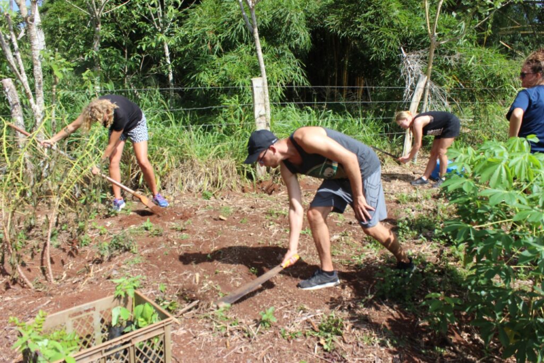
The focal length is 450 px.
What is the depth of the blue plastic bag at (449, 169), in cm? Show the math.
Edge pixels: (431, 178), (455, 165)
True span ≈ 38.9 cm
Span in pixels = √((455 − 431)² + (178 − 165)²) = 27 px
Depth = focal length × true span ÷ span in pixels = 450 × 38.9 ÷ 27 = 648.3 cm
